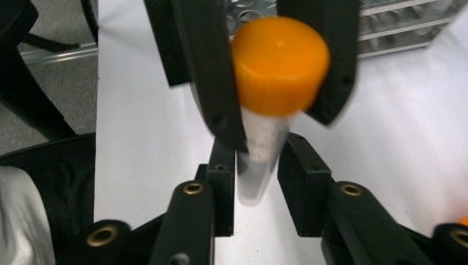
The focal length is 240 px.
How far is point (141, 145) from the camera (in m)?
0.233
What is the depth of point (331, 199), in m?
0.067
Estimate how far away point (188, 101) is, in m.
0.251
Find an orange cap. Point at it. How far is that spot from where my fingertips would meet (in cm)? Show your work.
Where the fingertips would meet: at (252, 151), depth ≈ 11.2 cm
Orange cap: at (279, 50), depth ≈ 5.0 cm
Ahead = object depth − fingertip depth = 5.0 − 11.2 = -6.2 cm
Right of the fingertips ≈ 0.1 cm
Down from the fingertips ≈ -2.5 cm
Total distance = √(ahead² + right² + down²) = √((-6.2)² + 0.1² + (-2.5)²) = 6.7 cm
